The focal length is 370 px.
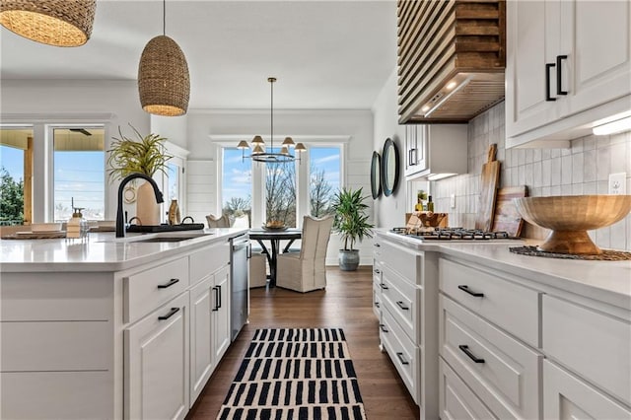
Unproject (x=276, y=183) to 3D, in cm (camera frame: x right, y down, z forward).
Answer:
(-74, -50, 693)

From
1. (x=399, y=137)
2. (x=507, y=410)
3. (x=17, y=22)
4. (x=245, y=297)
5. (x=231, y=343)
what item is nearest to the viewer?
(x=507, y=410)

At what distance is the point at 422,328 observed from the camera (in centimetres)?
175

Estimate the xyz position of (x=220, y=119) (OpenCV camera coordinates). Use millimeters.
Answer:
(-1785, -1693, 6863)

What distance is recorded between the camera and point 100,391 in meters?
1.08

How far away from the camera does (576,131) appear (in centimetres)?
145

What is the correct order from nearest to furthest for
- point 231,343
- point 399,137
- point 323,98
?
point 231,343, point 399,137, point 323,98

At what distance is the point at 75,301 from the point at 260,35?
3.61 meters

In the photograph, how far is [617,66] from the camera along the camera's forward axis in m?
1.03

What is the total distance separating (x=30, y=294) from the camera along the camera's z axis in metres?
1.06

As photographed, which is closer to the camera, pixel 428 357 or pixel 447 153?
pixel 428 357

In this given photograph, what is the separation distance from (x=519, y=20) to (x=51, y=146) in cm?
635

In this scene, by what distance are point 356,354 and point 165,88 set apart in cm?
222

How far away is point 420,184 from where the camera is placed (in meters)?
4.20

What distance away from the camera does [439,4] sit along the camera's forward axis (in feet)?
6.30

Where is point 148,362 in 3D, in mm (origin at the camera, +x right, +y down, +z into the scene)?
(-584, 532, 1278)

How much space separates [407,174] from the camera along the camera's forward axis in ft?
11.5

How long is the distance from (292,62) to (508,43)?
337cm

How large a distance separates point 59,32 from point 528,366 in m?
2.19

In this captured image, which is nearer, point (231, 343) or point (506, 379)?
point (506, 379)

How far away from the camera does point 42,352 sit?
106cm

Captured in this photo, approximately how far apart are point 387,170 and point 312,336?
127 inches

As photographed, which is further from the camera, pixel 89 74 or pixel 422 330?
pixel 89 74
